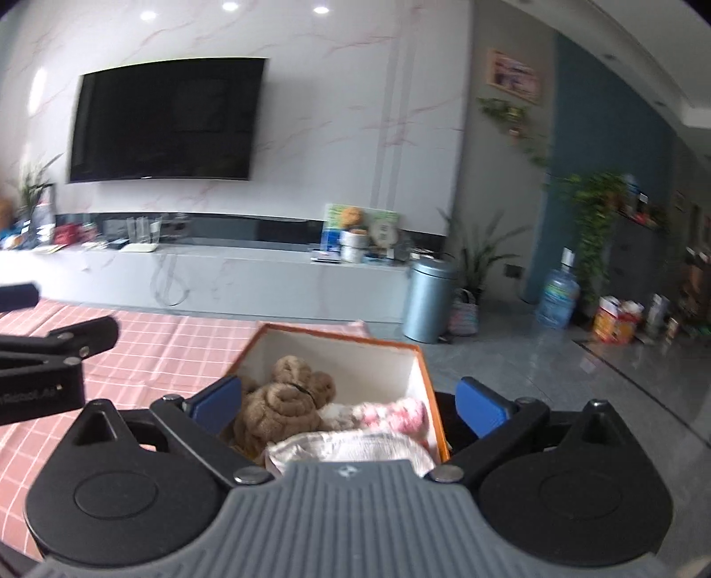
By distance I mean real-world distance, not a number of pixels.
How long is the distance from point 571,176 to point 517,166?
53.6 cm

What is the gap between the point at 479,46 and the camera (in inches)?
63.04

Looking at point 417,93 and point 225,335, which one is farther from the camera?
point 417,93

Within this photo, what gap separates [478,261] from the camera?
1.859 meters

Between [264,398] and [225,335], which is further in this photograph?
[225,335]

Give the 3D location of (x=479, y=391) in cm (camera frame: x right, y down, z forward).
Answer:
(5.1, 3.7, 12.2)

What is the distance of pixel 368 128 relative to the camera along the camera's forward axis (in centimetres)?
170.6

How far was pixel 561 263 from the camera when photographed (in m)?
2.198

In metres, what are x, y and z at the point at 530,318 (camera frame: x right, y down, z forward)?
(1.333, 0.143, 2.213)

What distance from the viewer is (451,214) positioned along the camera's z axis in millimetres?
1952

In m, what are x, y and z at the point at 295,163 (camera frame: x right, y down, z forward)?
(-0.306, -0.750, 1.713)

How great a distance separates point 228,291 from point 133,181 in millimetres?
928

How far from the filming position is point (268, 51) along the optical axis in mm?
1451

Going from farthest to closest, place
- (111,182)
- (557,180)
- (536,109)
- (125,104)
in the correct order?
(557,180) → (536,109) → (111,182) → (125,104)

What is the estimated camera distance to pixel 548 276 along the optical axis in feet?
7.062

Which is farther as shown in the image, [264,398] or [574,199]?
[574,199]

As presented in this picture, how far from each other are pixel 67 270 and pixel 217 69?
141.3 centimetres

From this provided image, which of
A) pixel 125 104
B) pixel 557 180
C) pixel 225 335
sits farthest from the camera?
pixel 557 180

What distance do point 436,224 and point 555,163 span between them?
1089mm

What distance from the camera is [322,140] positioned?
169.3 cm

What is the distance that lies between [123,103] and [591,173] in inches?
128.85

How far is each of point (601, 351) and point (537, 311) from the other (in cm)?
61.5

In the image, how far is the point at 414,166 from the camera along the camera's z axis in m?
1.820
